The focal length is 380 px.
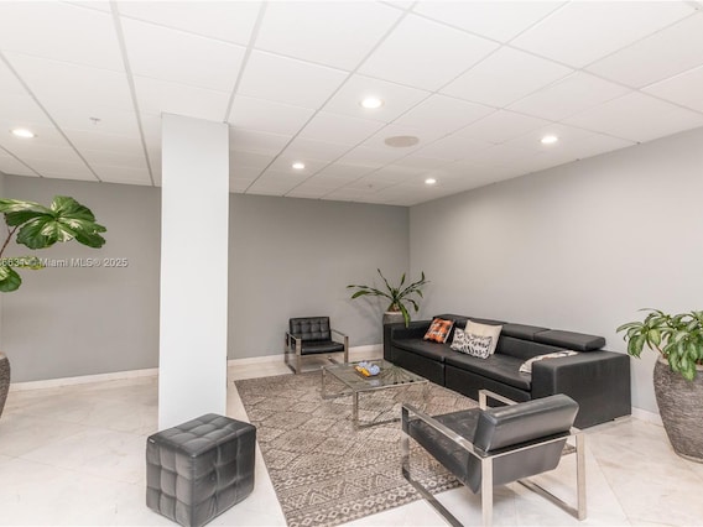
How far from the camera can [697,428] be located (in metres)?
2.85

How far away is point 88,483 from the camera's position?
2811 mm

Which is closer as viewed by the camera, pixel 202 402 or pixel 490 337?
pixel 202 402

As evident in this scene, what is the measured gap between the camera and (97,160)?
4.43 meters

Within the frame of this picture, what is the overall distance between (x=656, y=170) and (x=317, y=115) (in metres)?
3.34

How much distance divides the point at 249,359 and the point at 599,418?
4839 mm

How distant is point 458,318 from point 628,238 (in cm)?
254

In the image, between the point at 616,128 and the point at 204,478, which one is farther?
the point at 616,128

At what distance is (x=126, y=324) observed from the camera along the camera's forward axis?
5597mm

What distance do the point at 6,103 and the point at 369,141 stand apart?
9.40ft

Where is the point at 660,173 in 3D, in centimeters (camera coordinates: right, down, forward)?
(303, -88, 360)

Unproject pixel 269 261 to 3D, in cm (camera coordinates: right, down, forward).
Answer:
(-137, -3, 641)

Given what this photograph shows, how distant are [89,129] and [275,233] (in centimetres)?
324

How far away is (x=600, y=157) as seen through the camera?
4.12 meters

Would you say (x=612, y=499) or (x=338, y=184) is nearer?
(x=612, y=499)

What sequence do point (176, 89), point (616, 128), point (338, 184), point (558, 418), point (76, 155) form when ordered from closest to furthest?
point (558, 418) < point (176, 89) < point (616, 128) < point (76, 155) < point (338, 184)

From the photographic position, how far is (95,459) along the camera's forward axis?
10.3 feet

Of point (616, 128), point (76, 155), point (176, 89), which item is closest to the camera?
point (176, 89)

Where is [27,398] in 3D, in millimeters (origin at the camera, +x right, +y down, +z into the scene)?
(-3904, 1638, 4727)

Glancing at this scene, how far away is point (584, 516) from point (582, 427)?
1504mm

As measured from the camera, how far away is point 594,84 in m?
2.55

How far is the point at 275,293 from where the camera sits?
644 cm

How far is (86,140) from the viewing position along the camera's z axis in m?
3.75
